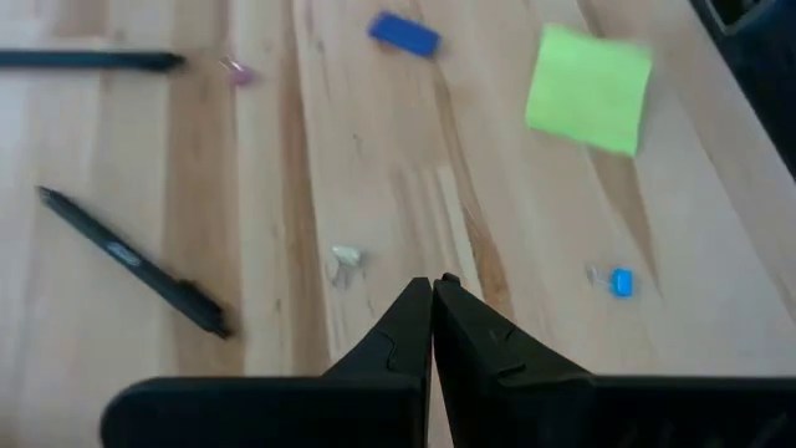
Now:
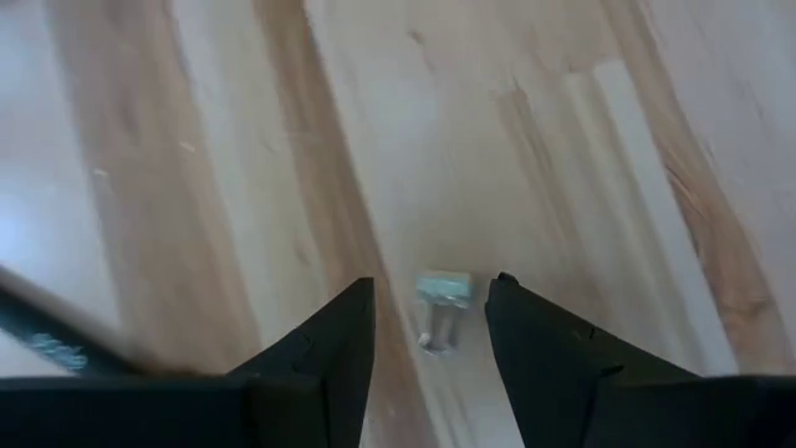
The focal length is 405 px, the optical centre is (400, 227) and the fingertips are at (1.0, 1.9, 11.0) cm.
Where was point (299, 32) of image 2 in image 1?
[298, 125]
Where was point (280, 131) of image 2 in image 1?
[278, 173]
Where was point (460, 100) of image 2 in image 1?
[372, 171]
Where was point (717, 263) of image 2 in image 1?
[482, 262]
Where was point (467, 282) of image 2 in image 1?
[358, 253]
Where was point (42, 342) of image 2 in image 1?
[113, 247]
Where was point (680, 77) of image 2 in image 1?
[476, 179]
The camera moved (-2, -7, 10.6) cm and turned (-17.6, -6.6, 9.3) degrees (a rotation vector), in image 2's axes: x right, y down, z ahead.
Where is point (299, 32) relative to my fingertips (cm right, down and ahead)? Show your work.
In image 1: (298, 125)
Lens distortion: small
Corrected for the turn = (298, 125) rotated by (17.6, 6.6, -9.3) degrees = (309, -1)
Parallax in y = -1 - 32 = -33 px
Pixels from centre = -1 - 227 = -228 px
Depth = (focal length · move down - pixels from centre · move ahead) / parallax = (405 · (-7) - (-228) · 10.6) / (-33) = (-2835 - (-2416.8)) / (-33) = -418.2 / (-33) = 12.7 cm
Right of the camera = (x - centre x) · depth / focal length = (299 - 400) · 12.7 / 405 = -3.2 cm
Down from the camera = (y - centre y) · depth / focal length = (32 - 227) · 12.7 / 405 = -6.1 cm
From the fingertips = (right, down, depth) - fingertips = (-3.2, -6.1, 12.7) - (1.0, 1.9, 11.0) = (-4.2, -8.0, 1.7) cm
Between the fingers? no
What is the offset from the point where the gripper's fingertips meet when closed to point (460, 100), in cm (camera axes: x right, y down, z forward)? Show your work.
In image 1: (372, 171)
Lens distortion: small
Corrected for the turn = (372, 171) rotated by (17.6, 6.6, -9.3) degrees = (398, 37)
Parallax in y = 37 - 100 = -63 px
Pixels from centre = 37 - 227 = -190 px
Depth = (focal length · move down - pixels from centre · move ahead) / parallax = (405 · (-7) - (-190) · 10.6) / (-63) = (-2835 - (-2014)) / (-63) = -821 / (-63) = 13.0 cm
Right of the camera = (x - centre x) · depth / focal length = (460 - 400) · 13.0 / 405 = 1.9 cm
Down from the camera = (y - centre y) · depth / focal length = (100 - 227) · 13.0 / 405 = -4.1 cm
From the fingertips = (right, down, depth) - fingertips = (1.9, -4.1, 13.0) - (1.0, 1.9, 11.0) = (0.9, -6.0, 2.0) cm
Between the fingers? no
